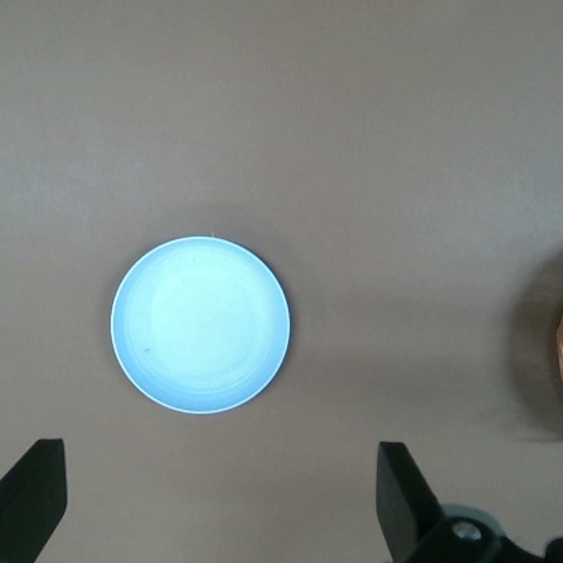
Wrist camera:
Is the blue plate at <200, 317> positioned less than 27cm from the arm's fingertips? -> No
